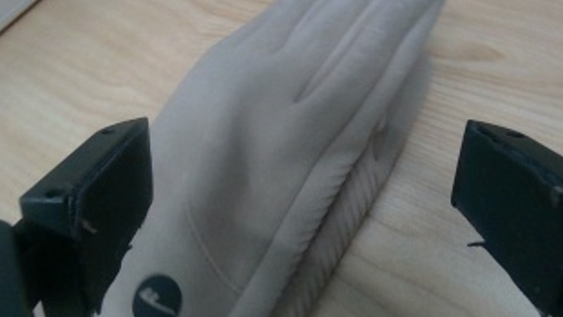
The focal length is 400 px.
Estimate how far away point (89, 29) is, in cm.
23.6
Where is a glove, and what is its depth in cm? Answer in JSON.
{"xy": [281, 120], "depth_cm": 13.3}
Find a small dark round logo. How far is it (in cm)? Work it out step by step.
Position in the image: (156, 307)
Edges: (133, 302), (180, 302)
Apparent span = 180 - 133 = 47 px
Real span ≈ 1.1 cm
Distance from the camera = focal length · real span / apparent span = 400 · 1.1 / 47 = 9.4 cm
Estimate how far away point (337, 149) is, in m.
0.136
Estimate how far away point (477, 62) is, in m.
0.178
